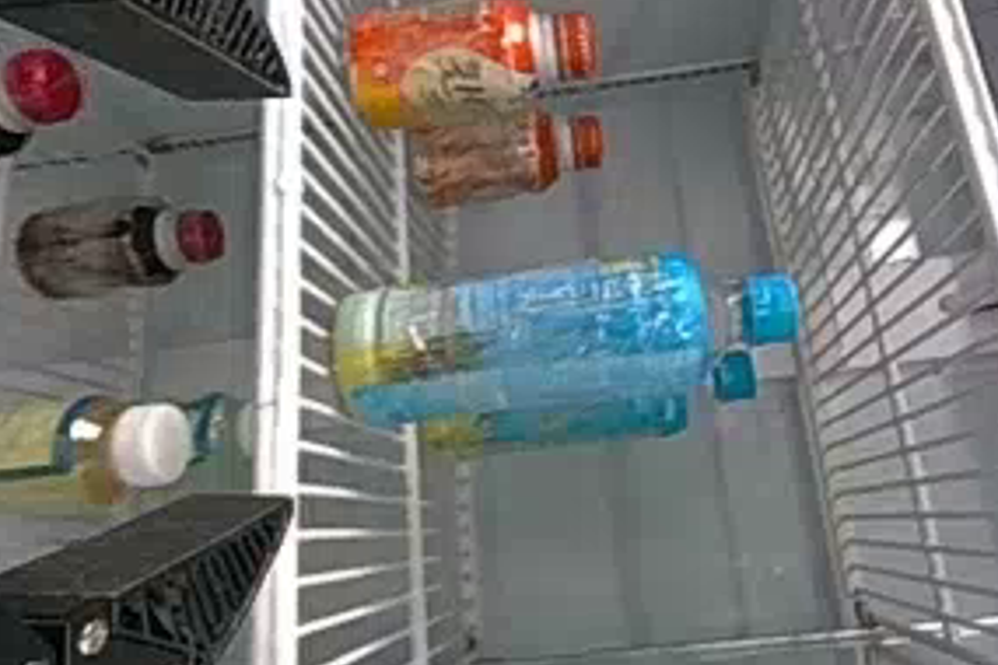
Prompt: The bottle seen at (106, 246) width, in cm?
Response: about 5.8 centimeters

